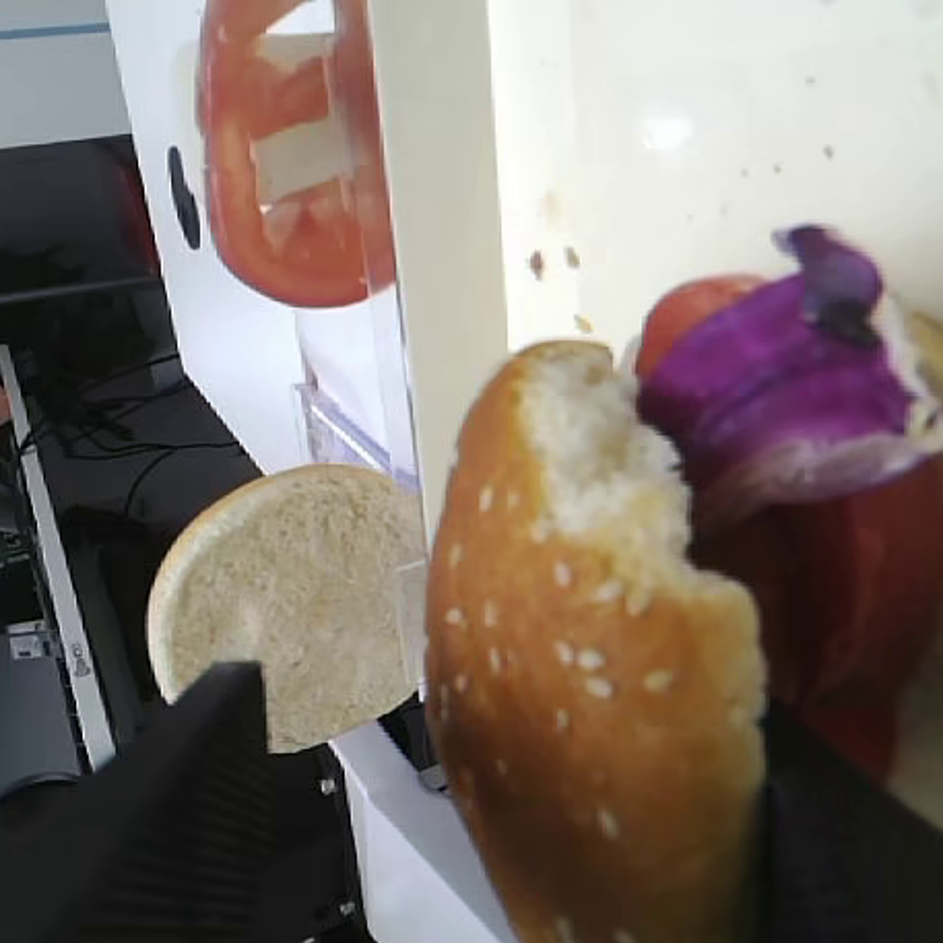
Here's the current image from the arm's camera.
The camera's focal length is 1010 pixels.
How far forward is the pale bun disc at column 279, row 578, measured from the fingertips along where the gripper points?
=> 15.9 cm
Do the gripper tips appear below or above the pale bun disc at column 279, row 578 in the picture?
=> Below
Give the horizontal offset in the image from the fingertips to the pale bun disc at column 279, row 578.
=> Left: 5.7 cm
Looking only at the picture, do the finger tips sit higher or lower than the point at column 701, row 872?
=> Higher
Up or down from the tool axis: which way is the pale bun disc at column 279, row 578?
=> Down
